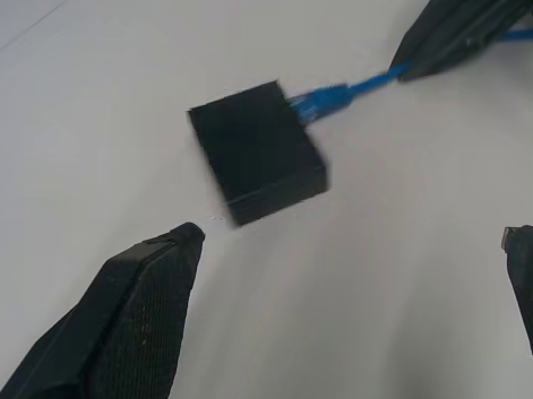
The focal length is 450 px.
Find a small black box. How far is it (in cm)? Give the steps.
Location: (267, 166)
Opposite edges: (212, 170), (303, 130)
Span in pixels = √((303 - 212)² + (170 - 130)²) = 99 px
Physical span ≈ 4.1 cm
Depth = focal length · physical span / span in pixels = 450 · 4.1 / 99 = 18.6 cm
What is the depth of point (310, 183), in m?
0.184
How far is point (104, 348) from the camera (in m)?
0.060
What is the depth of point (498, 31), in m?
0.203
